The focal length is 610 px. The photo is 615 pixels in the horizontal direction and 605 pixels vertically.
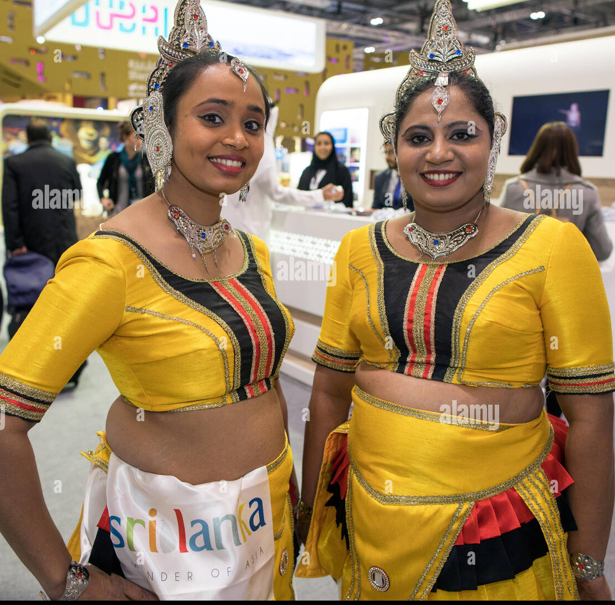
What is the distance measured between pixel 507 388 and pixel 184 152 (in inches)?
31.3

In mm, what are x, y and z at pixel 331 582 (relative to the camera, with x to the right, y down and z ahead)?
(91, 1046, 2290)

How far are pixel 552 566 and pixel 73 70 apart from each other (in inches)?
452

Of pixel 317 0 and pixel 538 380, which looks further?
pixel 317 0

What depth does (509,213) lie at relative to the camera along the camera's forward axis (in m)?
1.34

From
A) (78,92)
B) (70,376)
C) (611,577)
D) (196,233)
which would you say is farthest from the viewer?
(78,92)

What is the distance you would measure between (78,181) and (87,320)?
11.4 ft

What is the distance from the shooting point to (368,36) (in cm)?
1518

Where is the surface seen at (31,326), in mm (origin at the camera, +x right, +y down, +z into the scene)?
(-459, 40, 1012)

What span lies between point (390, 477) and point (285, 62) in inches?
267

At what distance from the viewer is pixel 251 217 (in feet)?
14.5

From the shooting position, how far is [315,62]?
7.50 metres

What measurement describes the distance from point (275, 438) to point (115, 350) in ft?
1.29

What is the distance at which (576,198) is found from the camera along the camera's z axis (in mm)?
3086

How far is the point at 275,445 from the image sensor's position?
130cm

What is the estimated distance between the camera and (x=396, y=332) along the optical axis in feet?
4.21

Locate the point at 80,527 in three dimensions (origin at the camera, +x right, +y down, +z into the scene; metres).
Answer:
(-0.49, 0.49, 1.33)

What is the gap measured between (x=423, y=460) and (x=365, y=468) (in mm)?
154

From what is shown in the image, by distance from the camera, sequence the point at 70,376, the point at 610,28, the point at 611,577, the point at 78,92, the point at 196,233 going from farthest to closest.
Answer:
the point at 78,92 > the point at 610,28 > the point at 611,577 > the point at 196,233 > the point at 70,376

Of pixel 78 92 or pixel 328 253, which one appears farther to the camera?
pixel 78 92

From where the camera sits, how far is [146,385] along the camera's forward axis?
1153mm

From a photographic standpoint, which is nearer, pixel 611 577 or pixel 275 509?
pixel 275 509

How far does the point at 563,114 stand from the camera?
17.9ft
